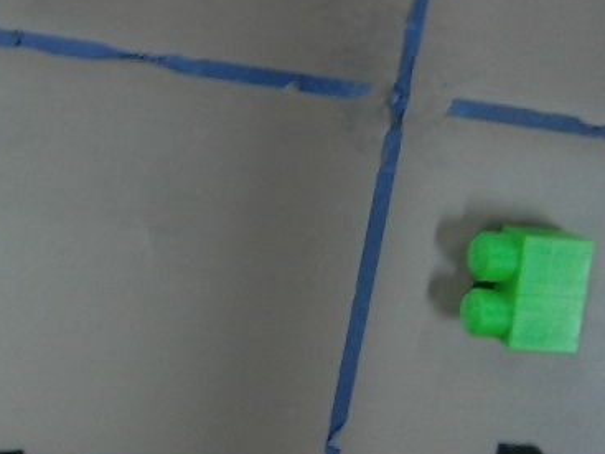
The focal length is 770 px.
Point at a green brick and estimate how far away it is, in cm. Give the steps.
Location: (534, 289)
Opposite edges: (518, 350), (533, 227)
Size in the image = sqrt((533 - 518)^2 + (350 - 227)^2) = 124 px
Real size: about 6.6 cm
Distance from the camera = focal length * real size / size in the image = 770 * 6.6 / 124 = 41.0 cm
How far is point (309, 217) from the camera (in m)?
0.43
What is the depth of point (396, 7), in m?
0.41
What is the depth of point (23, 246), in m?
0.43
